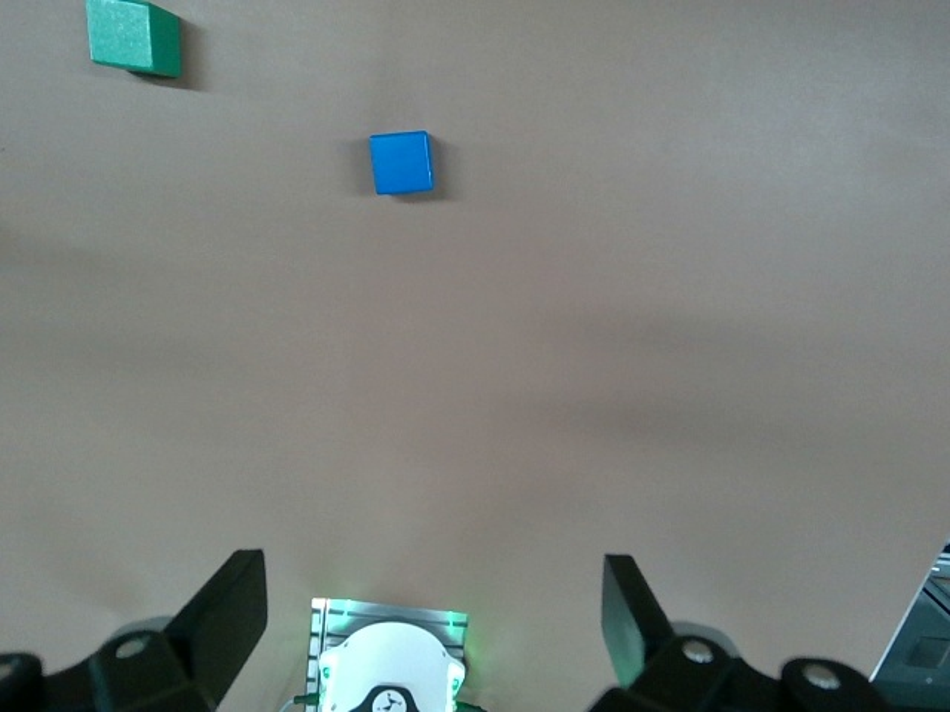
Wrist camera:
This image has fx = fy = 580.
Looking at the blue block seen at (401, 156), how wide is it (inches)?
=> 2.0
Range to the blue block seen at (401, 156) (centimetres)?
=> 49.4
